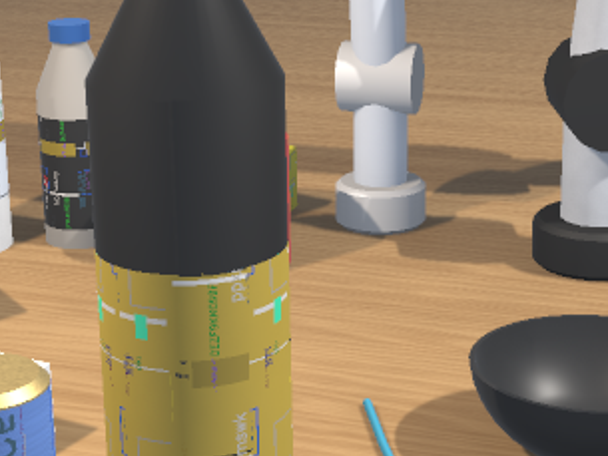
Q1. The bottle @ (x=66, y=136) vs the spot at pixel (x=327, y=431), which is nearer the lens?
A1. That's the spot at pixel (x=327, y=431).

Q2. So is the bowl @ (x=595, y=381) further from the camera than 200 centimeters, would you say? True or false?
A2. False

Q3. I'd like to know how much farther the spot at pixel (x=365, y=114) is than the spot at pixel (x=38, y=411) from where the camera is. Answer in centimeters. Roughly is fine.
A3. About 57 centimeters.

Q4. Out of the spot at pixel (x=128, y=182) and the spot at pixel (x=355, y=178), which is closer in?
A4. The spot at pixel (x=128, y=182), by the look of it.

Q5. Give me the depth of the spot at pixel (x=204, y=409). Answer in centimeters. Roughly is fine.
A5. Somewhere near 71 centimeters.

